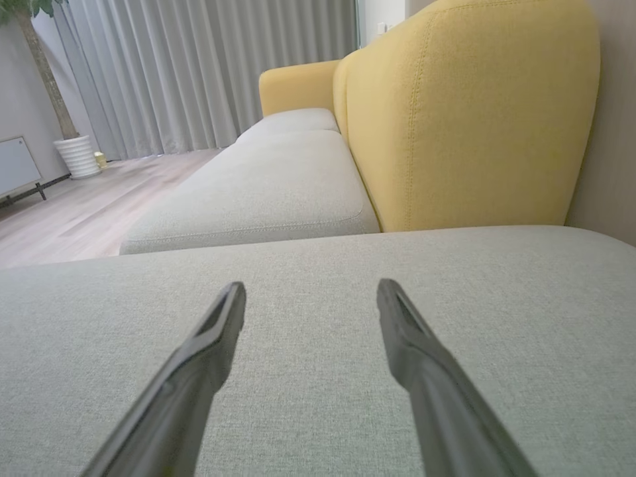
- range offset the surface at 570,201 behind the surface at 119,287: 18.3 centimeters
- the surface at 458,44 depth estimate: 47.9 centimeters
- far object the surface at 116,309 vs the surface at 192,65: the surface at 192,65
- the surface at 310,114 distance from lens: 224.3 centimeters
